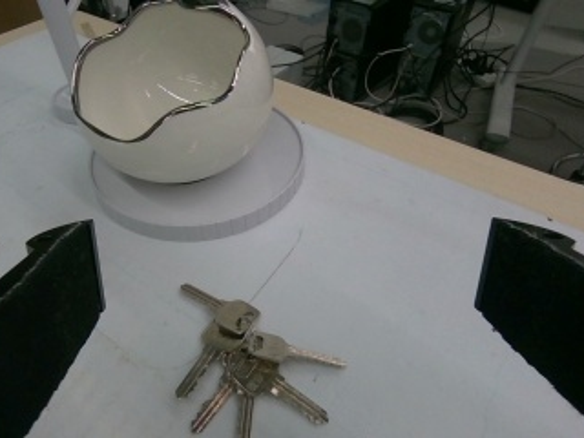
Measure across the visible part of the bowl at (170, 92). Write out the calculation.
Physical size ≈ 13.3 cm
Opposite edges: (72, 91), (272, 91)
Apparent size = 272 − 72 = 200 px
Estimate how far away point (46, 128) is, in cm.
36.4
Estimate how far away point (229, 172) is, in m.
0.292
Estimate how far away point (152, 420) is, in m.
0.192
